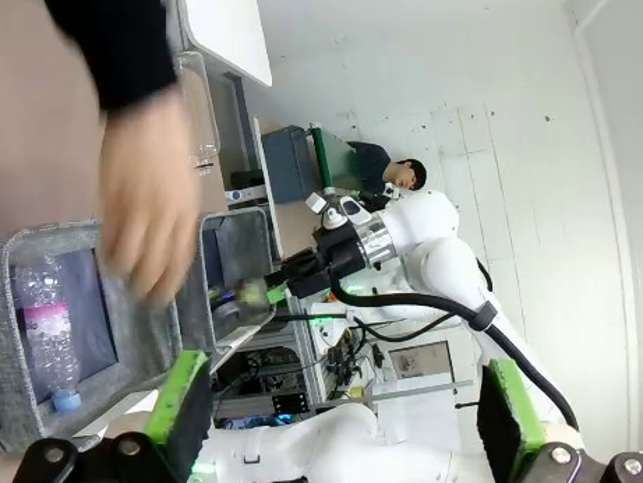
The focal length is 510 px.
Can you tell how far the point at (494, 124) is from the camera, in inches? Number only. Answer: 130.3
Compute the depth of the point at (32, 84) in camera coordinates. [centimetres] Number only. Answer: 55.6
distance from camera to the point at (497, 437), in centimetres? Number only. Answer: 11.9
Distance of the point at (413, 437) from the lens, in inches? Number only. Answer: 74.7
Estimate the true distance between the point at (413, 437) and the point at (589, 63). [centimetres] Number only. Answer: 267.5
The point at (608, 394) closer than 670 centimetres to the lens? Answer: Yes
